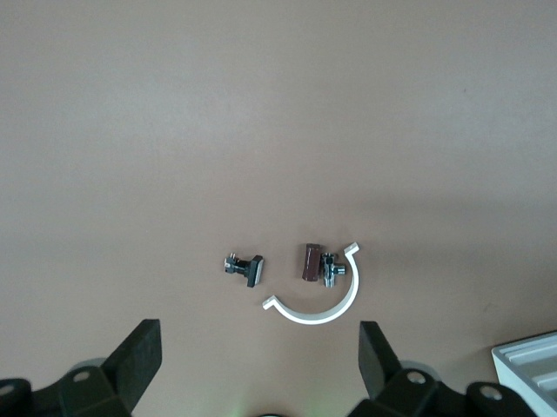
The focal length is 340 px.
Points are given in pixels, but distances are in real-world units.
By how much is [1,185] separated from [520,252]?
92.0 cm

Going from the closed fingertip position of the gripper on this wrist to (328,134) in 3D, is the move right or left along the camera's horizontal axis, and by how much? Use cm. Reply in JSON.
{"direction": "right", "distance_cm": 8.9}

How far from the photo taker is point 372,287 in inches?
23.78

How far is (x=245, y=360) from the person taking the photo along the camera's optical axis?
2.095 ft

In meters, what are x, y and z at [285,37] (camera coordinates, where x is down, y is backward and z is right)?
(-0.278, -0.534, 0.007)

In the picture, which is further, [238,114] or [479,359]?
[479,359]

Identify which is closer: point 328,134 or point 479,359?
point 328,134

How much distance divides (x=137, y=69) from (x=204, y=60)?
0.373ft

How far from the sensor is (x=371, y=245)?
59.0cm

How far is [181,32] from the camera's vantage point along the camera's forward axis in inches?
21.15

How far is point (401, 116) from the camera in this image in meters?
0.550

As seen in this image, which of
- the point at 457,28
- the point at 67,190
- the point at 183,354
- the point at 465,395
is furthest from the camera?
the point at 183,354

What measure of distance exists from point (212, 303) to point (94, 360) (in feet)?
0.848

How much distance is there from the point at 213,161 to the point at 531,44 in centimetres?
53.8

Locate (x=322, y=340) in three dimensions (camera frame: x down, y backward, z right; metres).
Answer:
(0.240, -0.626, 0.077)

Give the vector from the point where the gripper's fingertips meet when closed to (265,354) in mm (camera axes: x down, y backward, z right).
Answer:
(206, -470, -19)

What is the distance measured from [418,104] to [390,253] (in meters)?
0.253

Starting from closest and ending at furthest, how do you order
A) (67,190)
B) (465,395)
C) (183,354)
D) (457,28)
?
(465,395)
(457,28)
(67,190)
(183,354)

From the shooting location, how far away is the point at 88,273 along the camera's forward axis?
0.617 m

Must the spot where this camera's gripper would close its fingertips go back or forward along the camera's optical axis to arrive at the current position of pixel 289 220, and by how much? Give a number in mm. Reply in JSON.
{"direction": "forward", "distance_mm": 423}

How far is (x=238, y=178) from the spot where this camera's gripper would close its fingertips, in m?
0.434

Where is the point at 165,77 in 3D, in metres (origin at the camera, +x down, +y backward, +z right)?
(-0.221, -0.551, -0.189)

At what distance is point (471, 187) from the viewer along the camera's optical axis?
0.567 metres

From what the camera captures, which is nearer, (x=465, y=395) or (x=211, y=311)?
(x=465, y=395)

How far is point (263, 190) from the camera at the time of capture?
579 millimetres

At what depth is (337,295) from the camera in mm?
609

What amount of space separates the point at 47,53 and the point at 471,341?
2.926 ft
